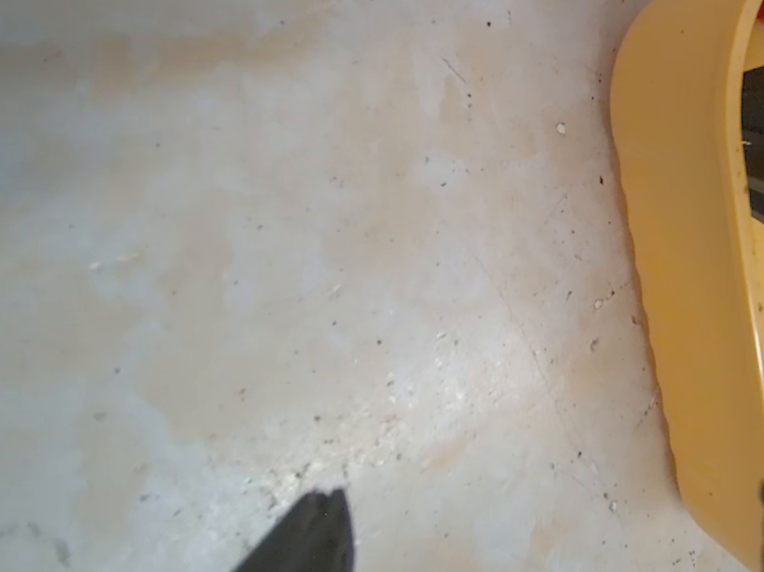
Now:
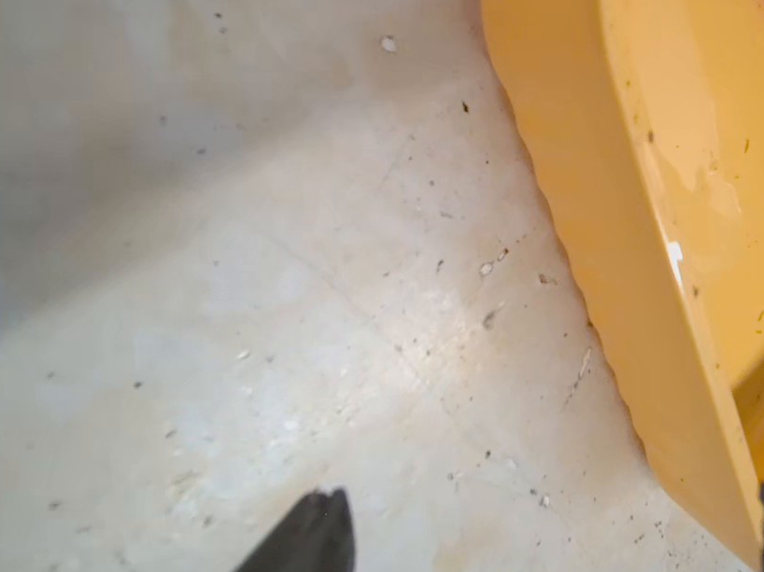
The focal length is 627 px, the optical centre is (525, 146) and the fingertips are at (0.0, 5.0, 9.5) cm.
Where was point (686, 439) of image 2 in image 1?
[725, 456]
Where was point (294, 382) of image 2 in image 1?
[467, 363]
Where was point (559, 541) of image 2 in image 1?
[619, 545]
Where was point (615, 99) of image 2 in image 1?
[725, 159]
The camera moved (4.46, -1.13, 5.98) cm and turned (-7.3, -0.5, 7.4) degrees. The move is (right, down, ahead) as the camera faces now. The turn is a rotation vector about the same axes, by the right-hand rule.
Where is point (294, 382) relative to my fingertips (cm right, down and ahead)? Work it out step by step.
Match in image 1: (467, 363)
Lens distortion: small
With the camera's turn undone = (467, 363) rotated by (7.3, 0.5, -7.4) degrees = (497, 282)
Disparity in x = 497 - 294 = 203 px
Pixels from centre = 497 - 525 = -28 px
Depth = (focal length × move right - pixels from centre × move ahead) / disparity = (627 × 4.46 - (-28) × 5.98) / 203 = (2796.42 - (-167.44)) / 203 = 2963.86 / 203 = 14.6 cm
Right of the camera ≈ -5.4 cm
Down from the camera ≈ 5.1 cm
Offset = (right, down, depth) - fingertips = (-5.4, 5.1, 14.6) - (0.0, 5.0, 9.5) = (-5.4, 0.1, 5.1) cm
Between the fingers? no
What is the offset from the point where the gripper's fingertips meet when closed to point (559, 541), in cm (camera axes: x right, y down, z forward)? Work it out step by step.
Match in image 1: (619, 545)
Lens distortion: small
With the camera's turn undone = (619, 545) rotated by (7.3, 0.5, -7.4) degrees = (661, 427)
Disparity in y = 427 - 541 = -114 px
Pixels from centre = 427 - 146 = 281 px
Depth = (focal length × move down - pixels from centre × move ahead) / disparity = (627 × (-1.13) - 281 × 5.98) / (-114) = (-708.51 - 1680.38) / (-114) = -2388.89 / (-114) = 21.0 cm
Right of the camera ≈ 1.1 cm
Down from the camera ≈ 12.4 cm
Offset = (right, down, depth) - fingertips = (1.1, 12.4, 21.0) - (0.0, 5.0, 9.5) = (1.1, 7.4, 11.5) cm
Between the fingers? no
